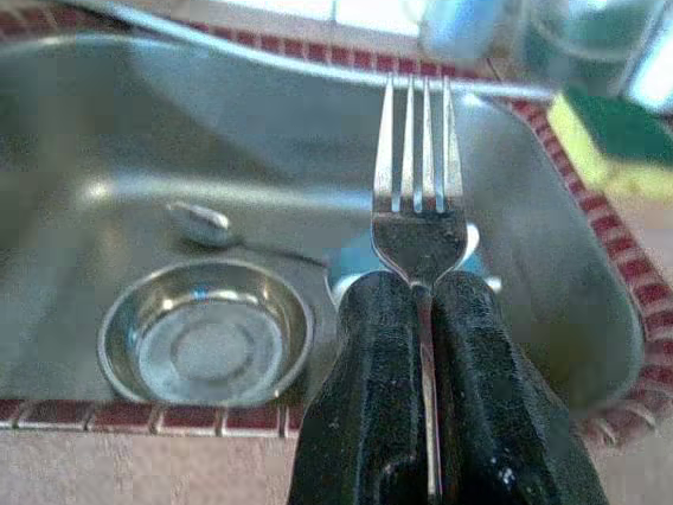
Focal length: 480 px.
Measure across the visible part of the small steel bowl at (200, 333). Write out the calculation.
True size ≈ 14.6 cm
Edges: (100, 333), (312, 333)
Apparent size = 312 - 100 = 212 px
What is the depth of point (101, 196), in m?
0.416
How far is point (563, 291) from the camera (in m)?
0.317
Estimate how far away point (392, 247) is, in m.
0.124
